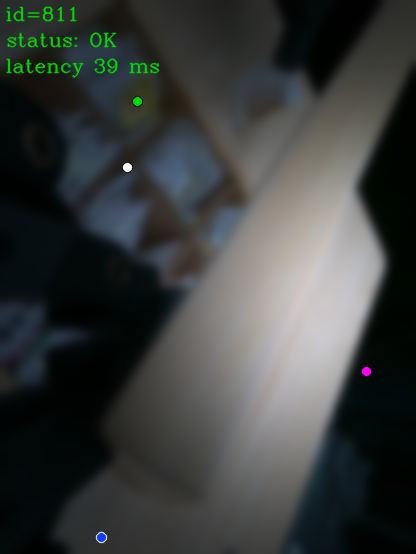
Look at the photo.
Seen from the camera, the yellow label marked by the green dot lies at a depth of 25.0 centimetres.
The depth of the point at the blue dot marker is 27.6 centimetres.
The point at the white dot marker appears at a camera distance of 23.3 centimetres.
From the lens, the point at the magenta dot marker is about 173.8 centimetres away.
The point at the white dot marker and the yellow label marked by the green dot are 5.0 centimetres apart.
